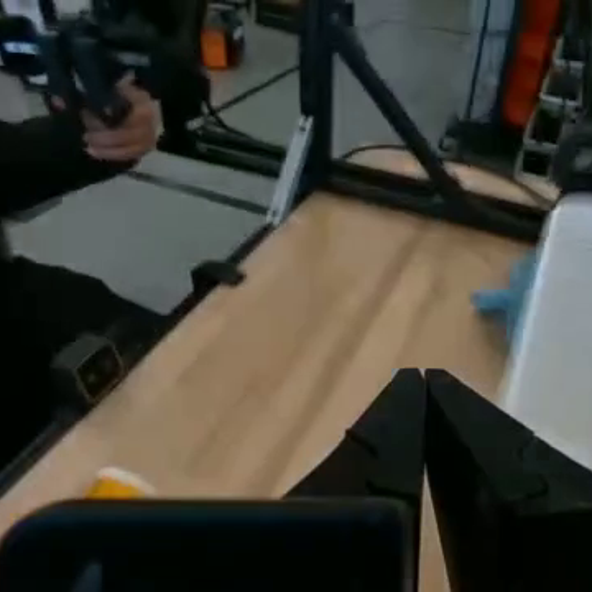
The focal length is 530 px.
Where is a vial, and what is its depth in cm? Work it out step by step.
Position in the image: (120, 482)
Edges: (94, 483), (148, 483)
Span in the image = 148 - 94 = 54 px
True span: about 3.7 cm
Distance = focal length * true span / span in the image = 530 * 3.7 / 54 = 36.3 cm
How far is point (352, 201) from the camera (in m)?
0.76
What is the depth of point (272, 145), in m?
0.85
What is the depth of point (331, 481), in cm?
6.1
